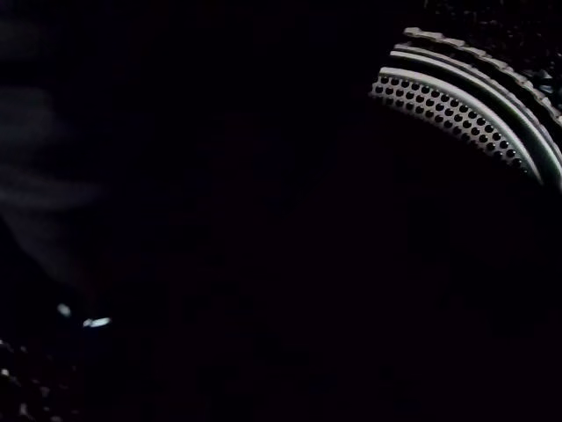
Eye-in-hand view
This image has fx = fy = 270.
In camera coordinates, the surface at (491, 77) has a depth of 14.3 inches.
In camera coordinates, the surface at (512, 129) has a depth of 14.7 inches.
In camera coordinates, the surface at (456, 93) has a depth of 15.2 inches.
In camera coordinates, the surface at (521, 119) has a depth of 14.4 inches.
In camera coordinates, the surface at (514, 158) has a depth of 14.9 inches.
In camera coordinates, the surface at (522, 111) has a depth of 14.2 inches.
